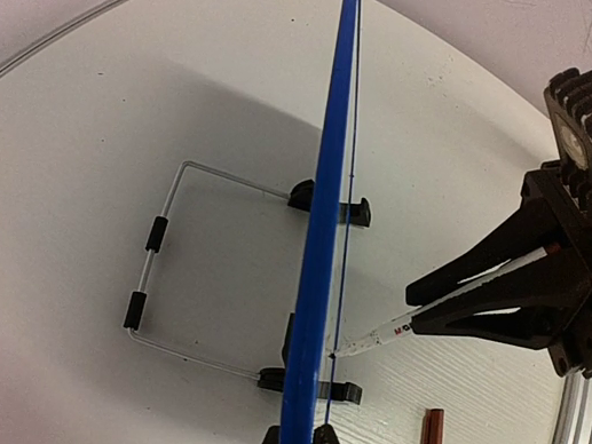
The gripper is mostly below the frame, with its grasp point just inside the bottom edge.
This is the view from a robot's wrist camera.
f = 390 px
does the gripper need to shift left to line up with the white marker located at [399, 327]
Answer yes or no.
no

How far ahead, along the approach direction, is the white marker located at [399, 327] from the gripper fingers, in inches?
~3.2 inches

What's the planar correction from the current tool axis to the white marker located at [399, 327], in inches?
right by 1.8 inches, down by 1.1 inches

